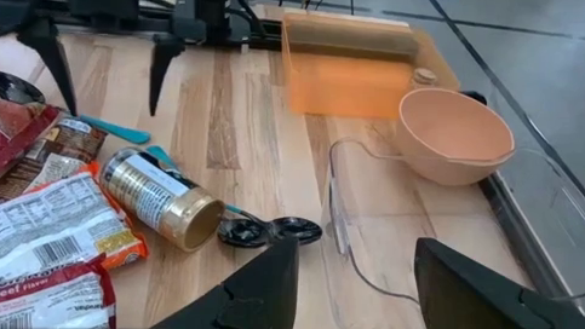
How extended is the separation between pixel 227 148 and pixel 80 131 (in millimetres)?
160

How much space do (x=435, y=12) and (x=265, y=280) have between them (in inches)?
139.59

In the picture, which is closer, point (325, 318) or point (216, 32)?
point (325, 318)

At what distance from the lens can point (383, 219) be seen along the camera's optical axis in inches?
17.85

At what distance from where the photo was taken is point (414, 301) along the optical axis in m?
0.381

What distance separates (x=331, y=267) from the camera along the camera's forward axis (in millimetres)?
397

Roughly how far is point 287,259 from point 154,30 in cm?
64.1

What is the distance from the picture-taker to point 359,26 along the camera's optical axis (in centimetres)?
70.5

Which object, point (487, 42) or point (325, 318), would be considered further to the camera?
point (487, 42)

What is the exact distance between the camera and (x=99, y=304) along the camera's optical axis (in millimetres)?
295

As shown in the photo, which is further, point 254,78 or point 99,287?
point 254,78

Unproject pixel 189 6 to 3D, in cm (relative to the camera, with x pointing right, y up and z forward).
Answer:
(-16.6, 25.6, 66.7)

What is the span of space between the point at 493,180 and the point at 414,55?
0.299 meters

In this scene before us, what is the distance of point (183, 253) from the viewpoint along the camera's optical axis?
15.26 inches

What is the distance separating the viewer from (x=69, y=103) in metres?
0.399

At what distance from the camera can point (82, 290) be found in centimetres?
29.6

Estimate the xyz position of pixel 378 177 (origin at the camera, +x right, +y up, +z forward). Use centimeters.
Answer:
(11.2, -1.7, 50.3)

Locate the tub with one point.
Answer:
(465, 250)
